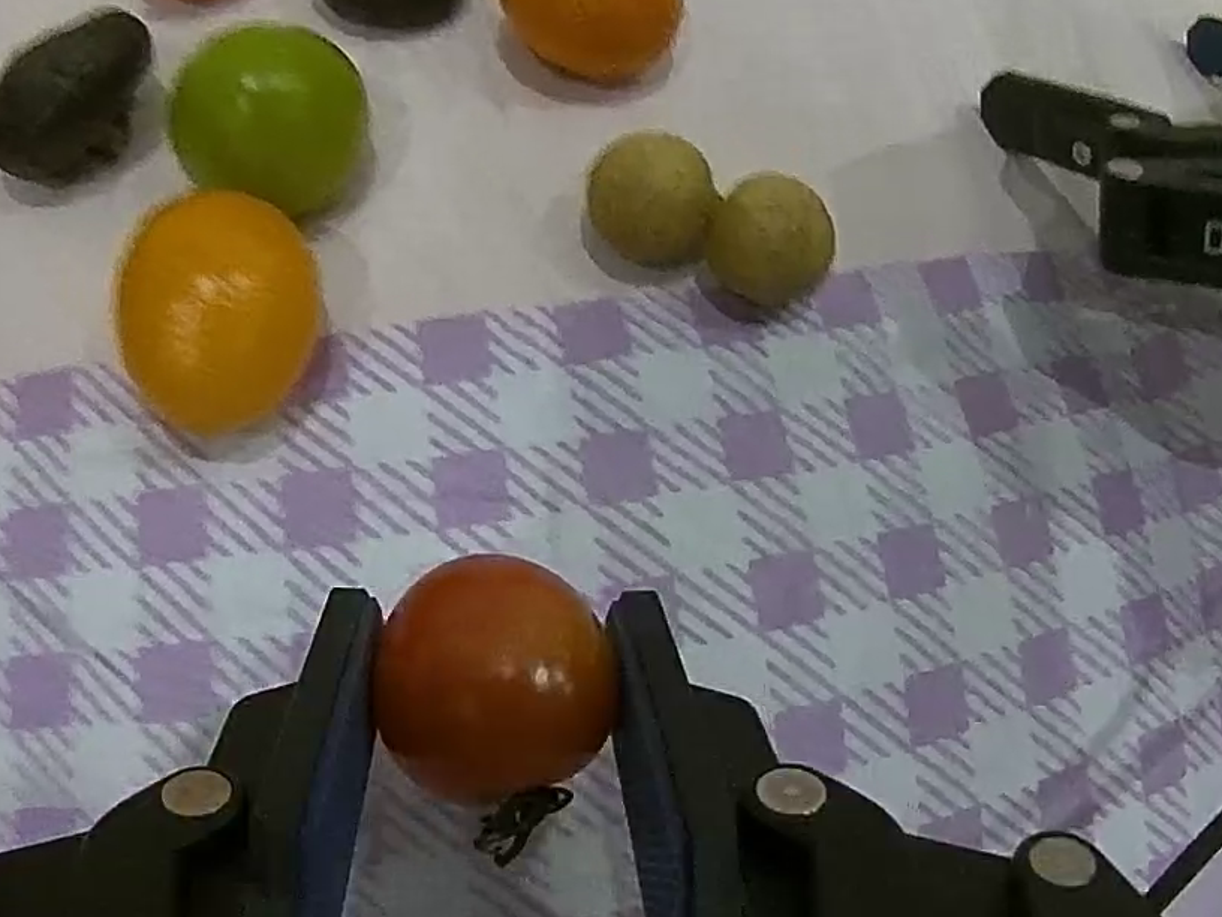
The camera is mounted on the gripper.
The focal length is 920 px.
Prompt: I'd like to know which is nearer the camera: the red tomato at (497, 678) or the orange fruit at (214, 306).
Response: red tomato

Prompt: How wide is the orange fruit at (214, 306) where the fingers would close on it, in centimetres? Leave out the unit.
Response: 3.4

Prompt: What's the 3D distance the red tomato at (497, 678) to the orange fruit at (214, 306), in centimetres? Leave out the unit.
Response: 7.1

